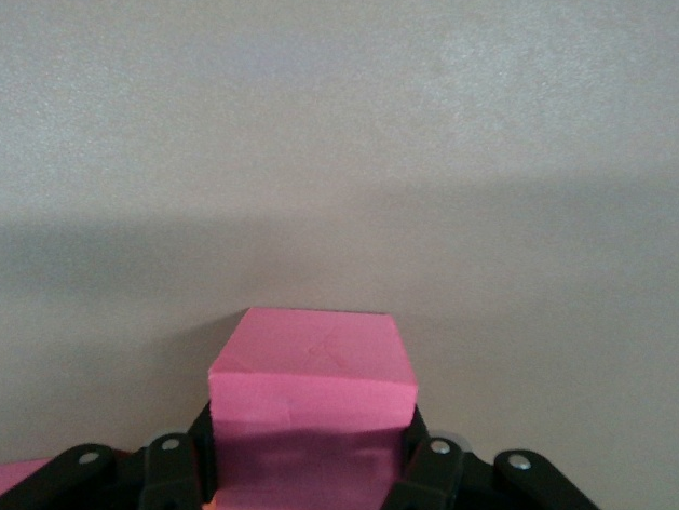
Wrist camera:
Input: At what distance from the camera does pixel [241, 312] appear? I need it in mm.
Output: 173 mm
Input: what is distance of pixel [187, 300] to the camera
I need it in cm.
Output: 17.0 cm
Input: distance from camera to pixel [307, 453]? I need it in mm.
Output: 121 mm
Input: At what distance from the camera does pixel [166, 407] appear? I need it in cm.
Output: 18.0 cm
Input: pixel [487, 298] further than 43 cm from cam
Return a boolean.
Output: False
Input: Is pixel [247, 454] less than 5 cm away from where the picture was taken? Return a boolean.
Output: False
